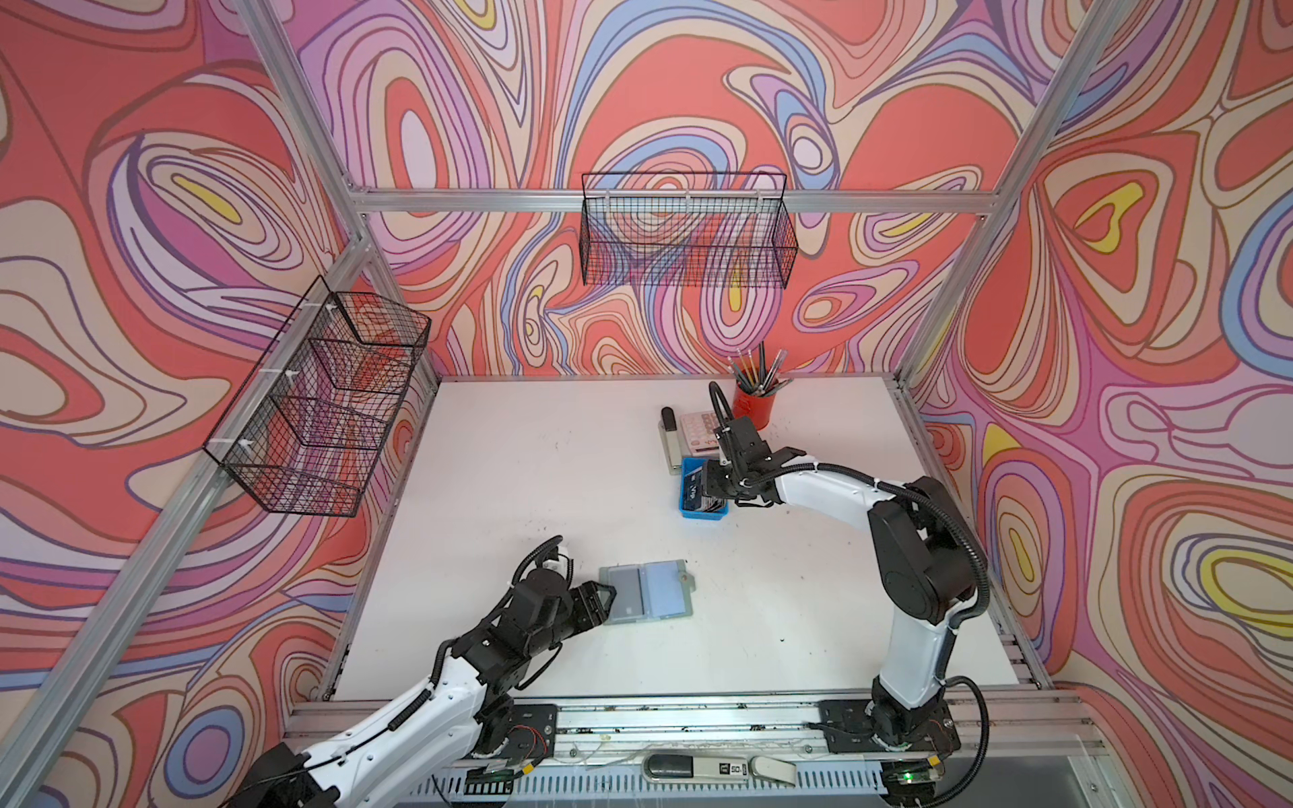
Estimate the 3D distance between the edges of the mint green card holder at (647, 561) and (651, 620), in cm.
10.2
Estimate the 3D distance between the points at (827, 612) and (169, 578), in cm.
91.3
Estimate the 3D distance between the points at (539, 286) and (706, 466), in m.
0.56
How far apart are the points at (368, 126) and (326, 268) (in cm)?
25.1
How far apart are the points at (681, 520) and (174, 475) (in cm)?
75.8
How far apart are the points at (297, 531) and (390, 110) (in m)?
0.71
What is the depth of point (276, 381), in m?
0.70
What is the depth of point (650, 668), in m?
0.82
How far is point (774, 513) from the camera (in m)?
1.00
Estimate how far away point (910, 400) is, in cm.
126.6
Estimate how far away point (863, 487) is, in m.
0.58
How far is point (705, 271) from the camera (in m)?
1.07
